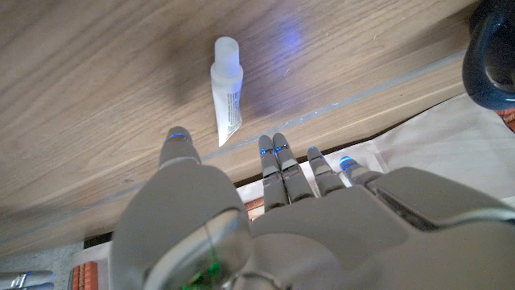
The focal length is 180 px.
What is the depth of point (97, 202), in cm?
34.6
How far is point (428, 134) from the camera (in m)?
0.368
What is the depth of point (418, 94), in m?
0.295
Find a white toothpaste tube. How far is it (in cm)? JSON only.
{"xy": [228, 89], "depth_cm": 13.5}
